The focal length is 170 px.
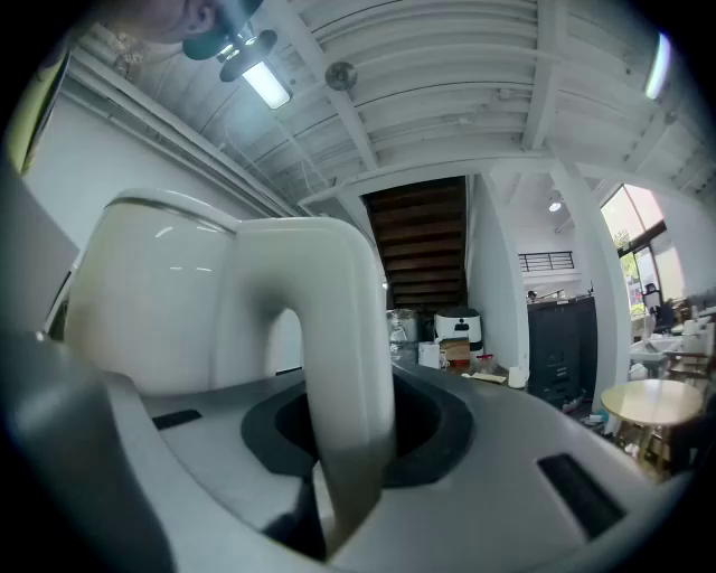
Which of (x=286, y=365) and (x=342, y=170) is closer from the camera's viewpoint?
(x=342, y=170)

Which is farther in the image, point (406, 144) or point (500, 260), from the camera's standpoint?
point (406, 144)

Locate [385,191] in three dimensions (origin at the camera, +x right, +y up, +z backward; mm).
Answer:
(342, 1219, -2048)

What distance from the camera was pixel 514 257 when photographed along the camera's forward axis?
1.120 meters

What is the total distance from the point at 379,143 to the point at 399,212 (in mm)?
920

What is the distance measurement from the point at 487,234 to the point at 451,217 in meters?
0.601

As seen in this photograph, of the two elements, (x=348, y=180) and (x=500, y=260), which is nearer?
(x=500, y=260)

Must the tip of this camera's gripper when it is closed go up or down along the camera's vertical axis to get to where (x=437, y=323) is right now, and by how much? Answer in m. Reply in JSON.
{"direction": "down", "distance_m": 0.451}

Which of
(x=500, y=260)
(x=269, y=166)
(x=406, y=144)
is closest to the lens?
(x=500, y=260)

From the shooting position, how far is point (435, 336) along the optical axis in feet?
6.597

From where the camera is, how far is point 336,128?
1.313m

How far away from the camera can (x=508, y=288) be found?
46.32 inches

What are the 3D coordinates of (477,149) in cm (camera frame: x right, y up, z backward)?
(116.7, 134.0, -120.1)

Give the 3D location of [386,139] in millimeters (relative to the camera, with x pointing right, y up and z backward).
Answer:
(280, 1502, -1420)

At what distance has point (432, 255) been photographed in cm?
253.7

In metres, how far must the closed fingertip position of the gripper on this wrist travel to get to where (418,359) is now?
2.073

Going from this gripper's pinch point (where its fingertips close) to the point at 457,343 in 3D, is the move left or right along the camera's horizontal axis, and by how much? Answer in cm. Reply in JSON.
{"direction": "right", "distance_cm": 103.6}

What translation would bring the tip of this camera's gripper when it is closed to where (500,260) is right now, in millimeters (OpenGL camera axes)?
(1318, 279, -1187)

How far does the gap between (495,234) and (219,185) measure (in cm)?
318.7

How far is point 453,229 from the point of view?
2.061 metres

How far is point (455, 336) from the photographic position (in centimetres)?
177.0

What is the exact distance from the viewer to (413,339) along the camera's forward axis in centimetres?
207.0

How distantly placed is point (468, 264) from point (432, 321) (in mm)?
1169

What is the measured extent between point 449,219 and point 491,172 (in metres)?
0.828

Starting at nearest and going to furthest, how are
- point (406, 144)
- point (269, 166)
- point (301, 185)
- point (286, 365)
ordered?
point (406, 144), point (269, 166), point (301, 185), point (286, 365)

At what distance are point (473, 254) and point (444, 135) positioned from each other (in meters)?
1.631

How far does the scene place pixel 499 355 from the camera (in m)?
1.296
